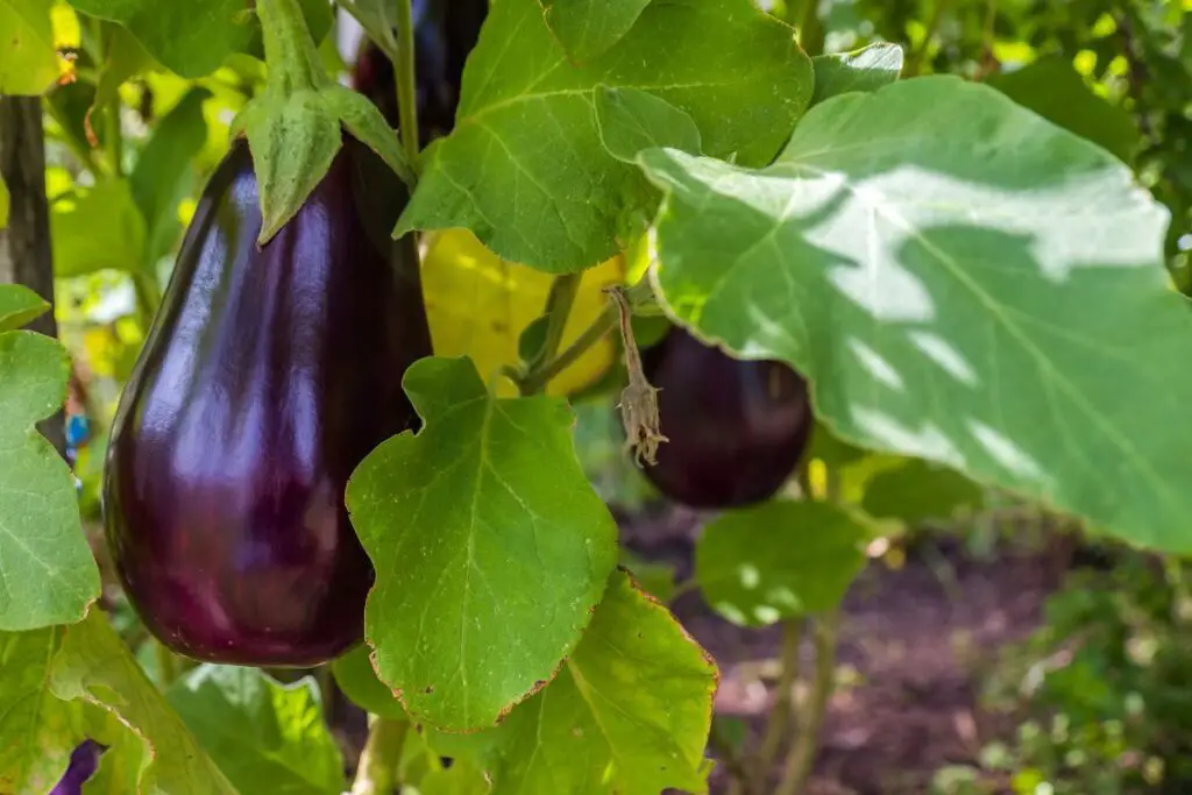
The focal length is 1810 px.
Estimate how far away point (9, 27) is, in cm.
57.1
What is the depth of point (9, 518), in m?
0.479
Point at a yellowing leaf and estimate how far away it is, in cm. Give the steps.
Location: (505, 307)
Endpoints: (423, 277), (612, 343)
Size in the image = sqrt((612 - 423)^2 + (343 - 277)^2) = 200 px
True size ≈ 7.4 cm
Depth = focal length * true size / size in the image = 1810 * 7.4 / 200 = 67.0 cm
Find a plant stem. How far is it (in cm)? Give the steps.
Location: (568, 353)
Endpoints: (523, 394), (616, 312)
Size in the image = sqrt((616 - 523)^2 + (394 - 312)^2) = 124 px
True size ≈ 3.9 cm
Depth = focal length * true size / size in the image = 1810 * 3.9 / 124 = 56.9 cm
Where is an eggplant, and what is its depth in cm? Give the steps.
Location: (264, 416)
Endpoints: (207, 659), (347, 137)
Size in the image = sqrt((347 - 207)^2 + (659 - 137)^2) = 540 px
True size ≈ 15.7 cm
Depth = focal length * true size / size in the image = 1810 * 15.7 / 540 = 52.6 cm
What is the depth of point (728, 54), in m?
0.496
